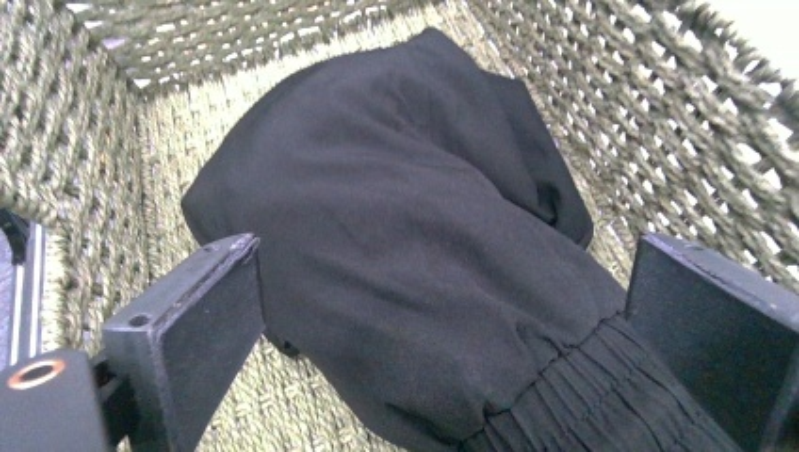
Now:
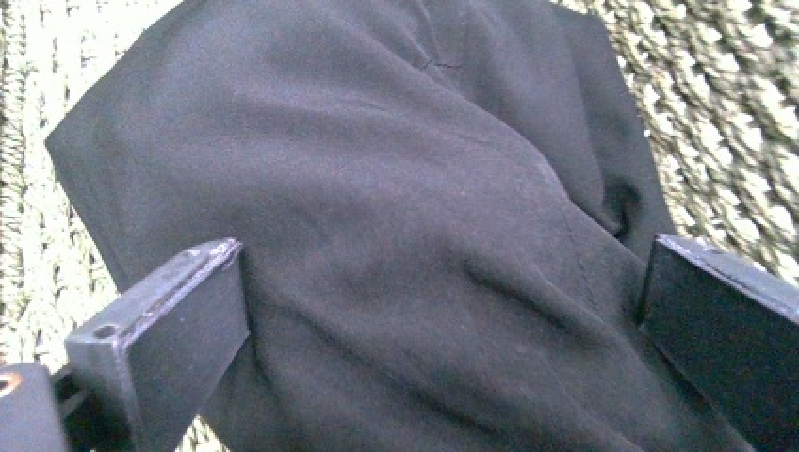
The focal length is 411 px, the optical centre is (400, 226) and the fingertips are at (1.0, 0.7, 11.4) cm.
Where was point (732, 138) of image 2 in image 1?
[613, 141]
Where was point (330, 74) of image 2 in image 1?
[345, 140]
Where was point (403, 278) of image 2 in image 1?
[405, 248]
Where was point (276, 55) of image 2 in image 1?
[314, 133]
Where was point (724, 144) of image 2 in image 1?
[610, 145]
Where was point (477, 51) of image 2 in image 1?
[439, 114]
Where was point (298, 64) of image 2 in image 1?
[327, 137]
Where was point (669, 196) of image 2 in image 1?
[582, 192]
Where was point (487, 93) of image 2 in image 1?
[444, 135]
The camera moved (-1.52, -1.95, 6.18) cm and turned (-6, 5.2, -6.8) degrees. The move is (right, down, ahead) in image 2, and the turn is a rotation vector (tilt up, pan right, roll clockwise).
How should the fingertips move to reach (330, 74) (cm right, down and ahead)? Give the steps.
Same point in image 1: (345, 140)
Lens distortion: small
Without the rotation = (345, 140) rotated by (6, -5.2, 6.8) degrees = (318, 84)
Disparity in x = 318 - 330 = -12 px
Pixels from centre = 318 - 400 = -82 px
Depth = (focal length * move right - pixels from centre * move ahead) / disparity = (411 * (-1.52) - (-82) * 6.18) / (-12) = (-624.72 - (-506.76)) / (-12) = -117.96 / (-12) = 9.8 cm
Right of the camera = (x - centre x) * depth / focal length = (330 - 400) * 9.8 / 411 = -1.7 cm
Down from the camera = (y - centre y) * depth / focal length = (74 - 226) * 9.8 / 411 = -3.6 cm
From the fingertips = (right, down, depth) - fingertips = (-1.7, -3.6, 9.8) - (1.0, 0.7, 11.4) = (-2.7, -4.3, -1.6) cm
Between the fingers? no
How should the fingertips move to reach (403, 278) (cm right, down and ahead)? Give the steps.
Same point in image 1: (405, 248)
Lens distortion: small
Without the rotation = (405, 248) rotated by (6, -5.2, 6.8) degrees = (368, 203)
Disparity in y = 203 - 278 = -75 px
Pixels from centre = 203 - 226 = -23 px
Depth = (focal length * move down - pixels from centre * move ahead) / disparity = (411 * (-1.95) - (-23) * 6.18) / (-75) = (-801.45 - (-142.14)) / (-75) = -659.31 / (-75) = 8.8 cm
Right of the camera = (x - centre x) * depth / focal length = (403 - 400) * 8.8 / 411 = 0.1 cm
Down from the camera = (y - centre y) * depth / focal length = (278 - 226) * 8.8 / 411 = 1.1 cm
From the fingertips = (right, down, depth) - fingertips = (0.1, 1.1, 8.8) - (1.0, 0.7, 11.4) = (-0.9, 0.4, -2.6) cm
Between the fingers? maybe
